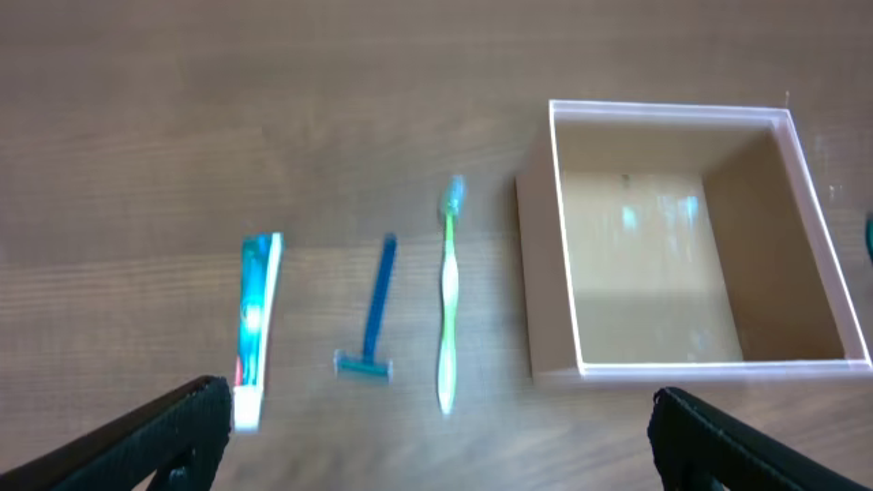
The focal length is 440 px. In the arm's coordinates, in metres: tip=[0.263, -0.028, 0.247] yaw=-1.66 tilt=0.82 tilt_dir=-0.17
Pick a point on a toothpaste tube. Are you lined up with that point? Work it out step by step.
Toothpaste tube: at (262, 246)
Spot straight below the gripper: (407, 411)
Offset right in the picture ≈ -0.123 m
Offset up in the picture ≈ 0.127 m
Picture right, in the arm's axes = (cos(yaw), sin(yaw)) = (cos(-1.66), sin(-1.66)) = (-0.089, -0.996)
Picture up, in the arm's axes = (-sin(yaw), cos(yaw)) = (0.996, -0.089)
Move = offset right * picture right + offset up * picture up = -0.123 * (-0.089, -0.996) + 0.127 * (0.996, -0.089) = (0.137, 0.111) m
Goal = tip + move = (0.263, -0.028) + (0.137, 0.111) = (0.400, 0.083) m
Distance to move = sqrt(0.137^2 + 0.111^2) = 0.176 m
Lined up (within 0.02 m)? 0.176 >= 0.02, so no
